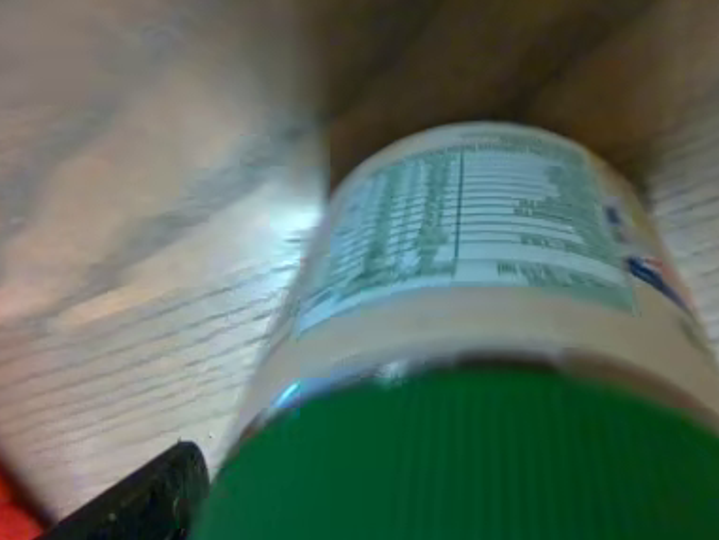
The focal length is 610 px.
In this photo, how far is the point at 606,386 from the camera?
59mm

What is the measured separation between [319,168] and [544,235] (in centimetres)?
5.2

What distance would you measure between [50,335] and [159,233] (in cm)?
4.4

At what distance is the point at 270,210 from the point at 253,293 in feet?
0.071

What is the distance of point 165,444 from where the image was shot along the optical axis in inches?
6.71

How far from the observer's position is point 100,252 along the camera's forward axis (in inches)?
5.36

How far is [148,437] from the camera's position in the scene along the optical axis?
17.0 centimetres

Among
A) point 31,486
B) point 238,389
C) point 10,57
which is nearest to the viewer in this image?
point 10,57

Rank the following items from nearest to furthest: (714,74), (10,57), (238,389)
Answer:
(714,74) → (10,57) → (238,389)

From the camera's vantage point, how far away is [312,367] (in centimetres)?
6.9

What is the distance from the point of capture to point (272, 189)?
0.121 metres

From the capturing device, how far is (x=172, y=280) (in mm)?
138

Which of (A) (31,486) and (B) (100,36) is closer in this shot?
(B) (100,36)

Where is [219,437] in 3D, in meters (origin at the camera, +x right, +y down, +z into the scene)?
(-0.035, 0.043, 0.166)

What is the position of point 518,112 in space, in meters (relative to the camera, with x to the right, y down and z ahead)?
(0.028, -0.027, 0.103)

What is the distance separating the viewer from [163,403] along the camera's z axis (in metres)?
0.161

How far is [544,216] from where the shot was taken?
80mm

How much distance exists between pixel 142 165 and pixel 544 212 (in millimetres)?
79

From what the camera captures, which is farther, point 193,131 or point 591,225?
point 193,131

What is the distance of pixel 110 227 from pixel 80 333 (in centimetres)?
3.3

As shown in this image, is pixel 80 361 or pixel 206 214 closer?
pixel 206 214

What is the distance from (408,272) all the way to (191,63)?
0.198 feet

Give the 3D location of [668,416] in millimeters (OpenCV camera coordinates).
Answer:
(31, 15, 58)
